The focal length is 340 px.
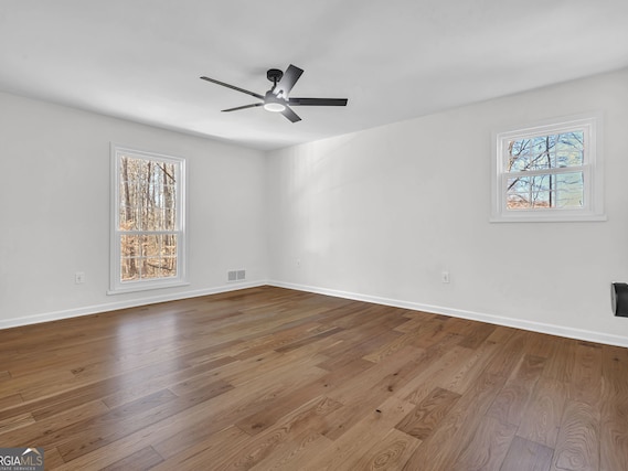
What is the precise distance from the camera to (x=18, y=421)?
187 cm

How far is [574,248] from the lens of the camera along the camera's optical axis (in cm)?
307

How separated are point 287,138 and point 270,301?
246 centimetres

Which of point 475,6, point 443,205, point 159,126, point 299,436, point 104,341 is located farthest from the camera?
point 159,126

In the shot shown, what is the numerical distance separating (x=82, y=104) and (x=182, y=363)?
3.16 meters

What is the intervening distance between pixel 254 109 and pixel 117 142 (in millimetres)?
1856

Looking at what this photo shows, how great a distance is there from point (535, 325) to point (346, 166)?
3.06 metres

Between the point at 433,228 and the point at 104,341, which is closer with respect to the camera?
the point at 104,341

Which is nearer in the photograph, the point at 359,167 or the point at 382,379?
the point at 382,379

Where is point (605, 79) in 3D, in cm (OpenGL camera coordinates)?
(260, 139, -293)

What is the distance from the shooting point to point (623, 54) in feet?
8.60

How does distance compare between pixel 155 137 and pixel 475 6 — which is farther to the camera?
pixel 155 137

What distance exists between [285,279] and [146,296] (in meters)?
2.15

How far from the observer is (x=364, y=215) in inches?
185

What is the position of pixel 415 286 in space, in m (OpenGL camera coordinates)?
(1.27, -0.63, -4.18)

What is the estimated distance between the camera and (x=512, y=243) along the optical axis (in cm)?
343

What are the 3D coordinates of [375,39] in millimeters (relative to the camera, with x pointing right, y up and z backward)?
(462, 1457, -2501)

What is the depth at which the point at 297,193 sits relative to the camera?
5.66 meters

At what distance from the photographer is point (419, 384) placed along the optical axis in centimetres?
222

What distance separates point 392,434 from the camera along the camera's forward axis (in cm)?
171

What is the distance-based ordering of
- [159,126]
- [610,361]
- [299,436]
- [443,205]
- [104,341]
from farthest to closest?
1. [159,126]
2. [443,205]
3. [104,341]
4. [610,361]
5. [299,436]

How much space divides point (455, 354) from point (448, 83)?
247 cm

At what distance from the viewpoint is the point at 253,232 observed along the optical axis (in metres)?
6.00
